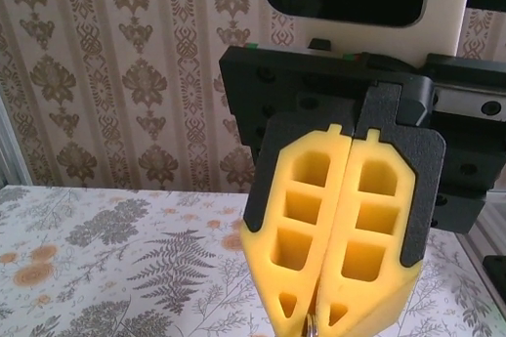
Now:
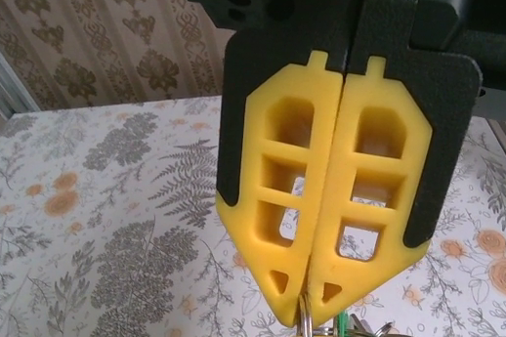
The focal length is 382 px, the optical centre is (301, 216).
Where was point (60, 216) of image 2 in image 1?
[28, 287]
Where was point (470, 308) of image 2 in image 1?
out of view
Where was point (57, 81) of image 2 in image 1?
[58, 161]
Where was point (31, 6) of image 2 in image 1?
[56, 95]
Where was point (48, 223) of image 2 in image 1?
[14, 292]
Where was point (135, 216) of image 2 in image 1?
[110, 295]
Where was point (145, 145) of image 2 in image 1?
[132, 228]
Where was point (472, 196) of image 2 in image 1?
[447, 309]
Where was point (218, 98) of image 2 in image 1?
[211, 194]
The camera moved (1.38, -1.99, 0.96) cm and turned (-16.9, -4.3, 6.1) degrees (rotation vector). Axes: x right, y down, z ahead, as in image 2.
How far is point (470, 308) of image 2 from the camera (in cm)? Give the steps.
Same point in image 1: out of view, so can't triangulate
Depth by eye ≈ 32.1 cm
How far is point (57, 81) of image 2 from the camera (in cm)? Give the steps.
Same point in image 1: (58, 161)
Lens distortion: small
Corrected for the turn = (58, 161) rotated by (16.9, 4.3, -6.1) degrees = (69, 70)
Parallax in x = 69 - 57 = 12 px
Pixels from centre = 69 - 301 = -232 px
Depth = (focal length · move right - pixels from centre · move ahead) / parallax = (382 · 1.38 - (-232) · 0.96) / 12 = (527.16 - (-222.72)) / 12 = 749.88 / 12 = 62.5 cm
